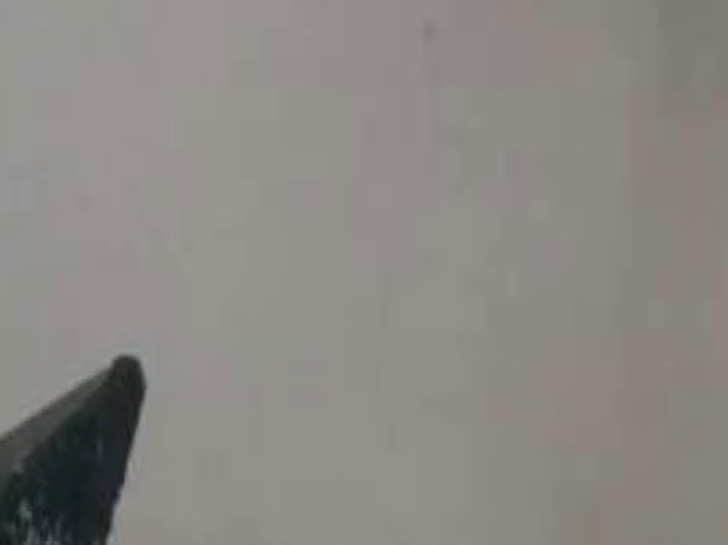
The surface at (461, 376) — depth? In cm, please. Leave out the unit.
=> 47.7
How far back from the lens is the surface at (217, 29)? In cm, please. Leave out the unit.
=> 41.8
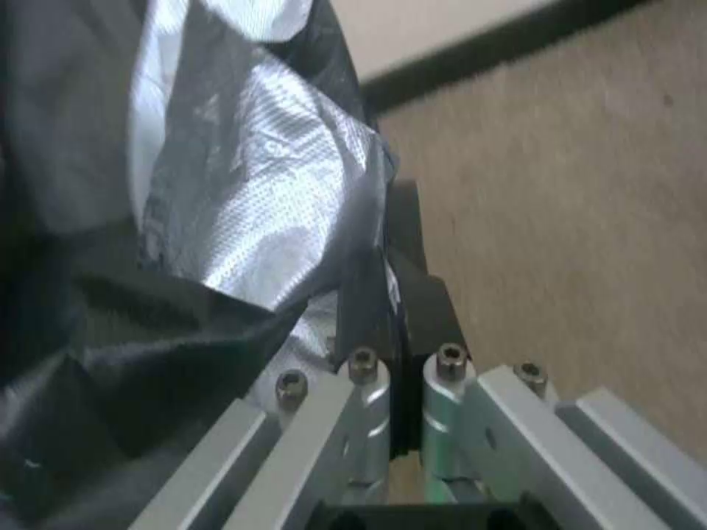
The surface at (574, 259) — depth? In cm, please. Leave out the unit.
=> 40.5
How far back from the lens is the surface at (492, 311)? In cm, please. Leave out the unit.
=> 40.2
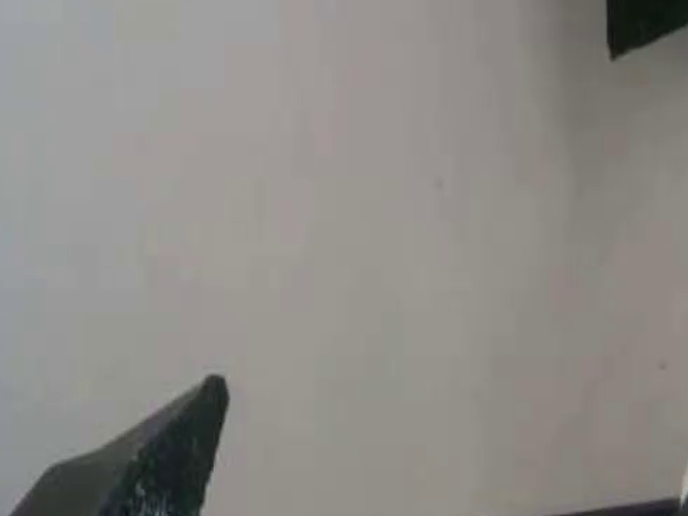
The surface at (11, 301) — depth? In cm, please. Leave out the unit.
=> 67.5
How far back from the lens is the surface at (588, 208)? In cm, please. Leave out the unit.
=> 56.9
